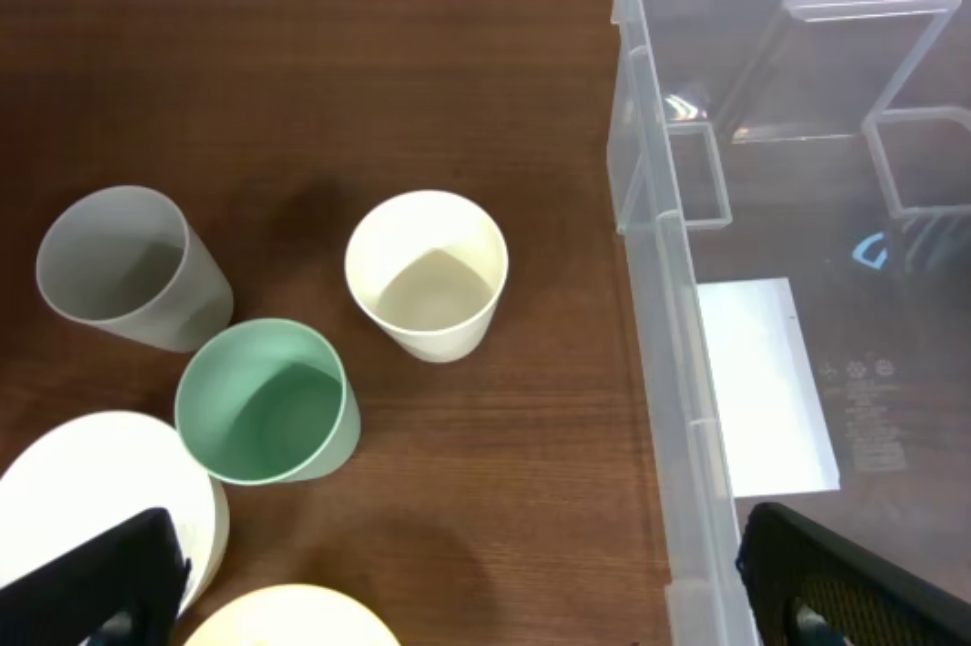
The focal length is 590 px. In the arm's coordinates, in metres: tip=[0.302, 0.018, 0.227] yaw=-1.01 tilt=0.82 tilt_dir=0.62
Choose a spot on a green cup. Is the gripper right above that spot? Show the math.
Green cup: pixel (266, 403)
Where the gripper would land: (492, 547)
Error right in the image ≈ -0.127 m
Error up in the image ≈ 0.078 m
Image right, in the arm's axes = (cos(yaw), sin(yaw)) = (cos(-1.01), sin(-1.01)) = (0.532, -0.847)
Image up, in the arm's axes = (-sin(yaw), cos(yaw)) = (0.847, 0.532)
Move = error right * image right + error up * image up = -0.127 * (0.532, -0.847) + 0.078 * (0.847, 0.532) = (-0.001, 0.149) m
New position = tip + move = (0.302, 0.018) + (-0.001, 0.149) = (0.301, 0.167) m
Length of the move = sqrt((-0.001)^2 + 0.149^2) = 0.149 m
Lined up (within 0.02 m)? 0.149 >= 0.02, so no
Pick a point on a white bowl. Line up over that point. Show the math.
White bowl: pixel (108, 470)
Where the gripper would land: (492, 547)
Error right in the image ≈ -0.212 m
Error up in the image ≈ 0.039 m
Image right, in the arm's axes = (cos(yaw), sin(yaw)) = (cos(-1.01), sin(-1.01)) = (0.532, -0.847)
Image up, in the arm's axes = (-sin(yaw), cos(yaw)) = (0.847, 0.532)
Move = error right * image right + error up * image up = -0.212 * (0.532, -0.847) + 0.039 * (0.847, 0.532) = (-0.080, 0.200) m
New position = tip + move = (0.302, 0.018) + (-0.080, 0.200) = (0.222, 0.218) m
Length of the move = sqrt((-0.080)^2 + 0.200^2) = 0.215 m
Already lined up (within 0.02 m)? 0.215 >= 0.02, so no
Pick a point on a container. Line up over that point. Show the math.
Container: pixel (827, 133)
Where the gripper would land: (492, 547)
Error right in the image ≈ 0.225 m
Error up in the image ≈ 0.258 m
Image right, in the arm's axes = (cos(yaw), sin(yaw)) = (cos(-1.01), sin(-1.01)) = (0.532, -0.847)
Image up, in the arm's axes = (-sin(yaw), cos(yaw)) = (0.847, 0.532)
Move = error right * image right + error up * image up = 0.225 * (0.532, -0.847) + 0.258 * (0.847, 0.532) = (0.338, -0.053) m
New position = tip + move = (0.302, 0.018) + (0.338, -0.053) = (0.640, -0.035) m
Length of the move = sqrt(0.338^2 + (-0.053)^2) = 0.342 m
Already lined up (within 0.02 m)? 0.342 >= 0.02, so no
